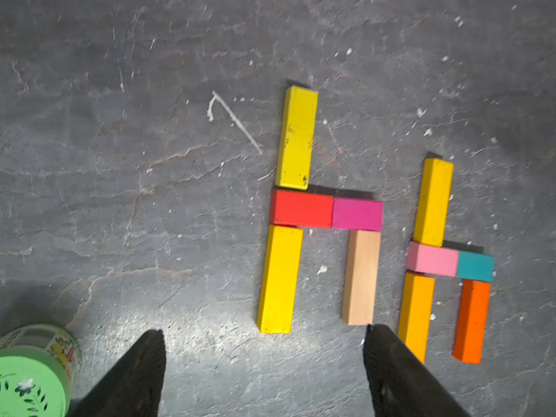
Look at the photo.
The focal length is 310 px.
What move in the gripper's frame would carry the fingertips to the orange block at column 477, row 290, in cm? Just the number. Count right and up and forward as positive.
(25, -19, 20)
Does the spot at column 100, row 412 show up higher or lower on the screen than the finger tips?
Lower.
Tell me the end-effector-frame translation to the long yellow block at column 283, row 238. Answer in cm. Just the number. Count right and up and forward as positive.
(2, -9, 16)
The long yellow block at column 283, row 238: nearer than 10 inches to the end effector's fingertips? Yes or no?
Yes.
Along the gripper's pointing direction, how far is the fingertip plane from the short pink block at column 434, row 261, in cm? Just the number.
20
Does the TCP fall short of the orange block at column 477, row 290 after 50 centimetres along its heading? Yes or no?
No.
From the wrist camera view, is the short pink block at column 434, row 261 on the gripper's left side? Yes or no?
No.
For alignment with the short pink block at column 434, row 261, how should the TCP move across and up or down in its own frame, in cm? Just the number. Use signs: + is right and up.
(18, -14)
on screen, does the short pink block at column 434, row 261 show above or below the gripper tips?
Above.
